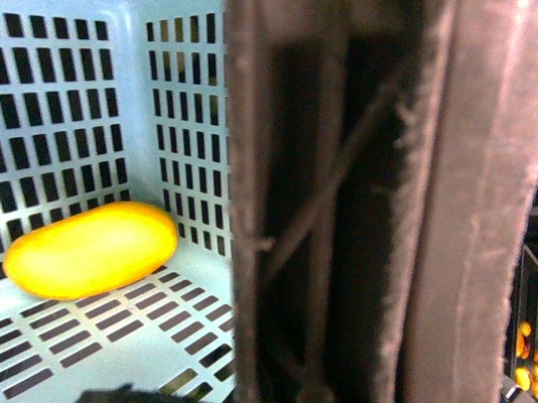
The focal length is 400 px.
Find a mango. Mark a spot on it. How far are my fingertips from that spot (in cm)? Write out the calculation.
Where the fingertips would meet: at (340, 303), depth: about 10.2 cm
Mango: at (88, 249), depth: about 26.9 cm
Ahead = object depth - fingertip depth = 26.9 - 10.2 = 16.7 cm
Right of the fingertips: about -15.5 cm
Down from the fingertips: about -0.1 cm
Total distance = sqrt(ahead^2 + right^2 + down^2) = sqrt(16.7^2 + (-15.5)^2 + (-0.1)^2) = 22.8 cm
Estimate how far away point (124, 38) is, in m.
0.285
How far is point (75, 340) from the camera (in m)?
0.248
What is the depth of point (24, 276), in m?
0.256
